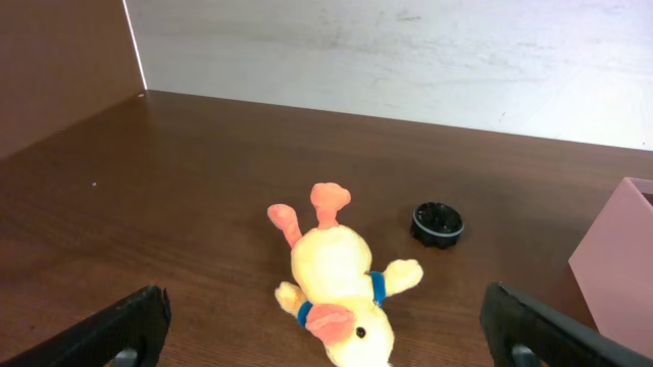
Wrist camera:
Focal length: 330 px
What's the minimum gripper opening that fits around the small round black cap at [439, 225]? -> Around 0.05 meters across.
